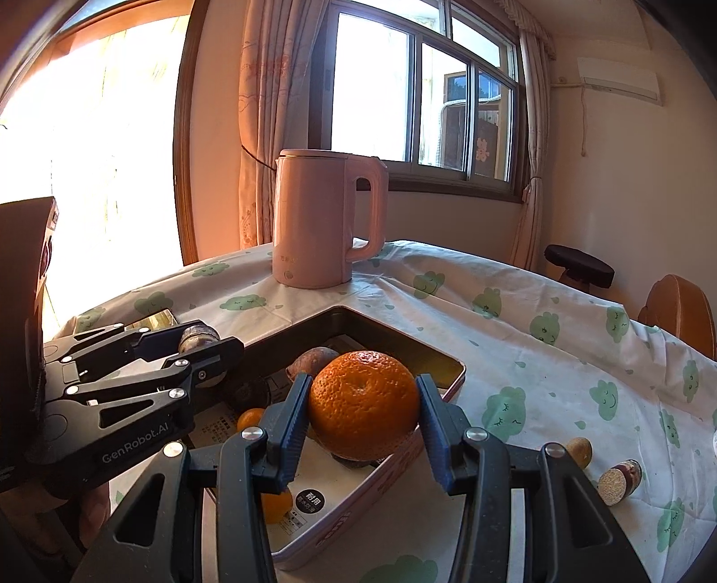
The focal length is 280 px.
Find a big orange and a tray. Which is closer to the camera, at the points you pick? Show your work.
Big orange: at (364, 403), depth ≈ 9.3 cm
Tray: at (332, 493), depth ≈ 15.2 cm
Comparison: 9.3 < 15.2
Answer: big orange
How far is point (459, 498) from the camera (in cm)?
14.7
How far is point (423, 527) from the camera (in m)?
0.131
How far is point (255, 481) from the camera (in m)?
0.061
